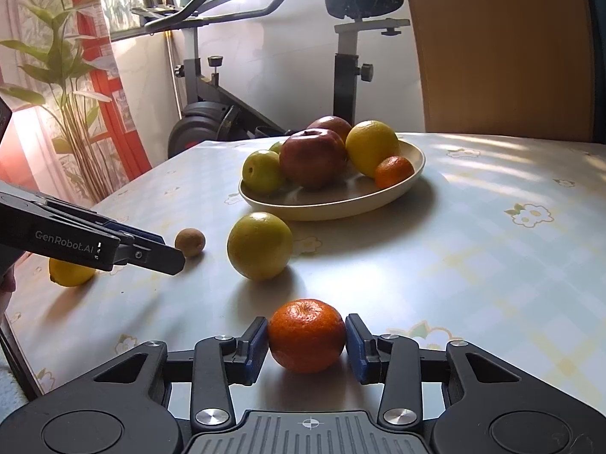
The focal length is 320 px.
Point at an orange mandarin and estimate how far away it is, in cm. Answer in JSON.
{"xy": [307, 343], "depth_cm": 12.3}
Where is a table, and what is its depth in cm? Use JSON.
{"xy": [514, 270], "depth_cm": 18.0}
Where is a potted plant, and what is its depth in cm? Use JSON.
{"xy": [65, 78], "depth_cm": 61.0}
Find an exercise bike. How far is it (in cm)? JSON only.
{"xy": [347, 57], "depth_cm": 75.0}
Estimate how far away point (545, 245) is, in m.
0.190
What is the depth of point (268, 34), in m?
1.051
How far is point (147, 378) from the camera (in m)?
0.067
